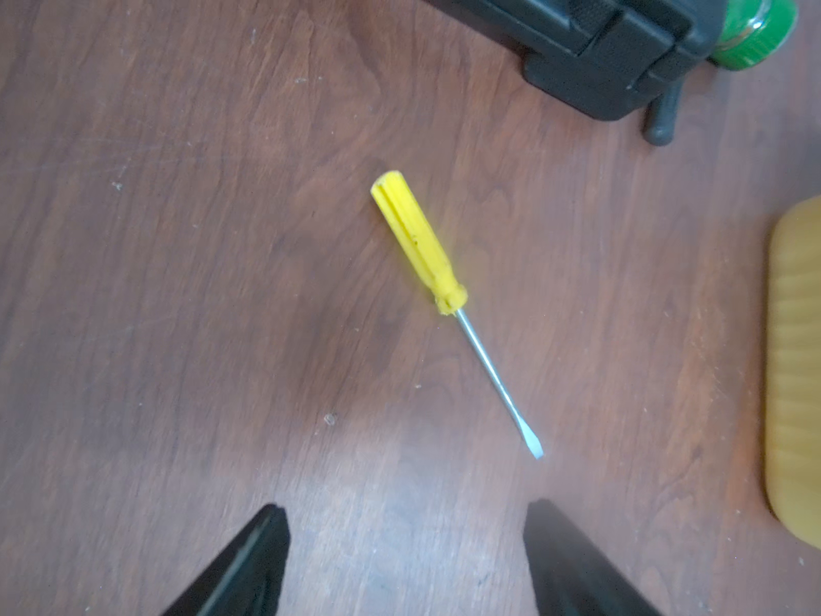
### Please say distance from gripper finger tip until the yellow-handled flat-blade screwdriver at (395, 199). I need it in centimeters.
My estimate: 12.0cm.

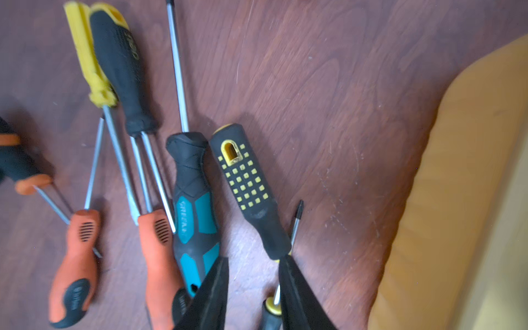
### Please say distance from gripper finger tip until the screwdriver at (231, 148). I need it in centimeters.
My estimate: 6.7cm.

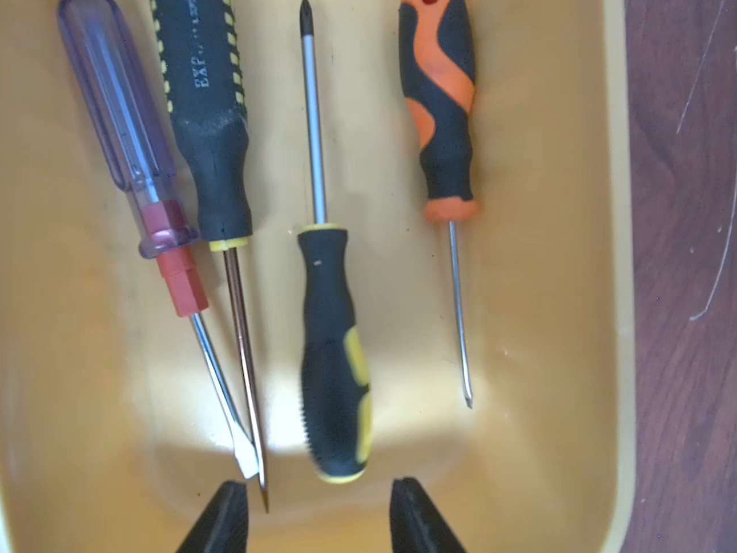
### Please say distance from gripper finger tip until the black yellow-dotted screwdriver at (335, 366). I need it in centimeters.
My estimate: 4.1cm.

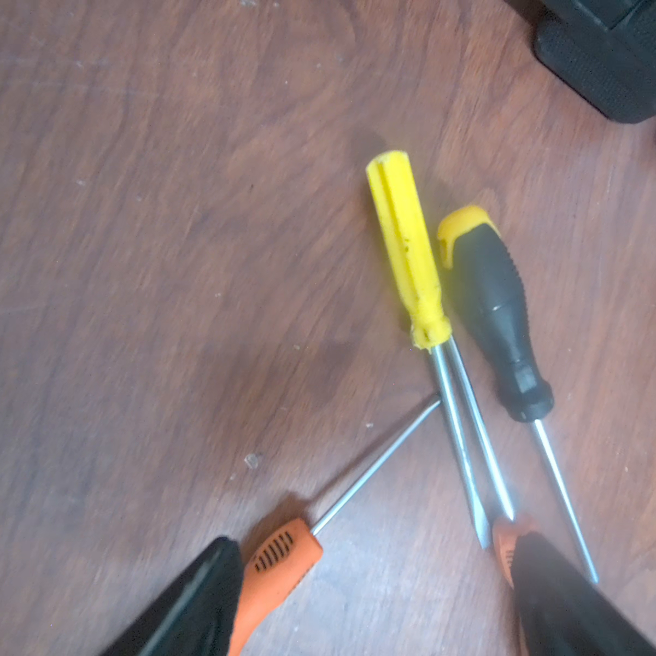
### Please say distance from gripper finger tip until the black-handled screwdriver at (485, 285). I need it in centimeters.
My estimate: 9.1cm.

